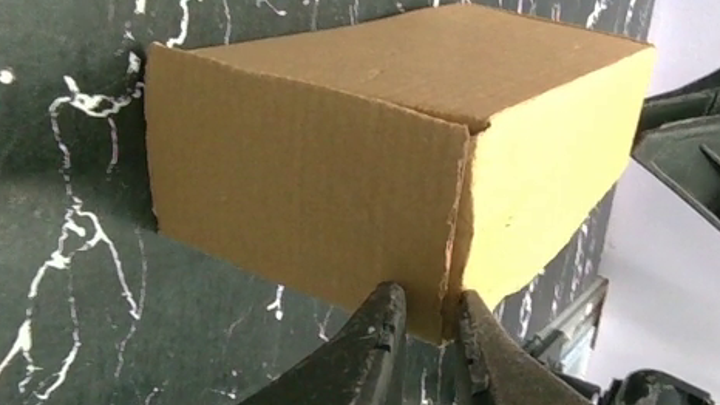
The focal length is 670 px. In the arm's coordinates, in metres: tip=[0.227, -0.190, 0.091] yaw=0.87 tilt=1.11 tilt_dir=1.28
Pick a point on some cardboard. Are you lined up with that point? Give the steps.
Cardboard: at (394, 149)
Going straight down, the gripper lands at: (302, 250)
Error right in the picture: about 0.003 m
Error up in the picture: about 0.032 m
Picture right, in the arm's axes = (cos(yaw), sin(yaw)) = (cos(0.87), sin(0.87)) = (0.645, 0.764)
Picture up, in the arm's axes = (-sin(yaw), cos(yaw)) = (-0.764, 0.645)
Move = error right * picture right + error up * picture up = 0.003 * (0.645, 0.764) + 0.032 * (-0.764, 0.645) = (-0.023, 0.023) m
Target = tip + move = (0.227, -0.190) + (-0.023, 0.023) = (0.204, -0.167) m
Distance to move = sqrt((-0.023)^2 + 0.023^2) = 0.033 m
Lined up (within 0.02 m)? 0.033 >= 0.02, so no
